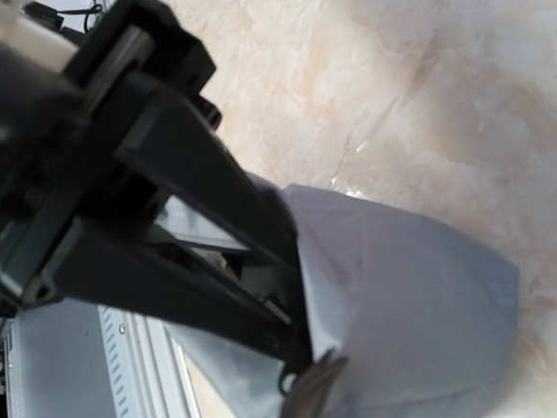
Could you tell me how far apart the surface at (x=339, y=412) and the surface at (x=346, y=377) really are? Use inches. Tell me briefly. About 0.4 inches.
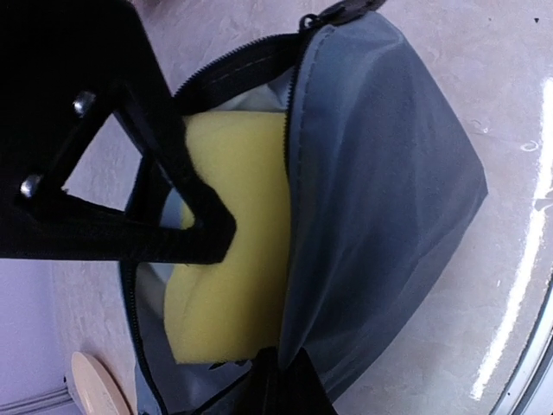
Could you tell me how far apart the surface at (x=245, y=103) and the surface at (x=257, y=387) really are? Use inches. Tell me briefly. About 3.4 inches.
